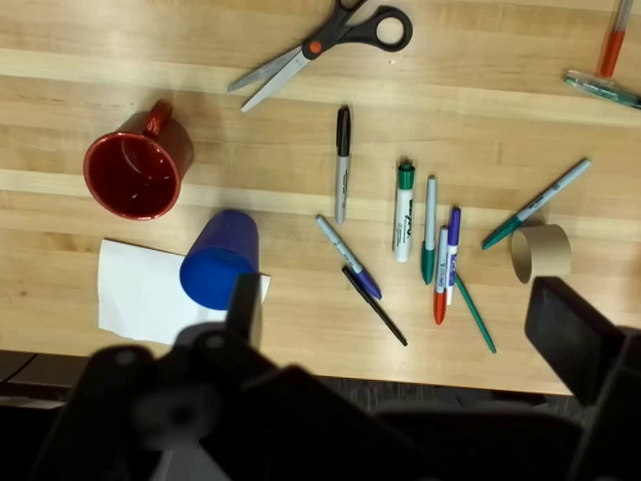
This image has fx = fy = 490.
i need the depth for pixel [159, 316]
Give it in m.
Its depth is about 0.637 meters.
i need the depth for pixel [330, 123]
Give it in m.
Its depth is about 0.512 meters.
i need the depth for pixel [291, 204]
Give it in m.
Its depth is about 0.559 meters.
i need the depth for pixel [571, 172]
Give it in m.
Its depth is about 0.532 meters.
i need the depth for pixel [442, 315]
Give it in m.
Its depth is about 0.622 meters.
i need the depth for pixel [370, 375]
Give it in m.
Its depth is about 0.679 meters.
